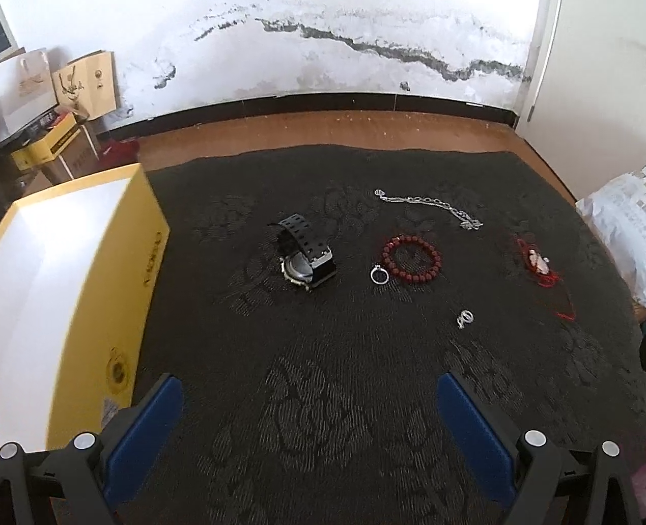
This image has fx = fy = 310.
the dark patterned mat at pixel (331,414) vs the pendant at pixel (541,266) farther: the pendant
Euclidean distance the pendant at pixel (541,266) to the black watch at pixel (306,256): 302 millimeters
measured depth of the black watch at pixel (306,256): 272 millimeters
deeper of the surface at (444,262) and the surface at (261,499): the surface at (444,262)
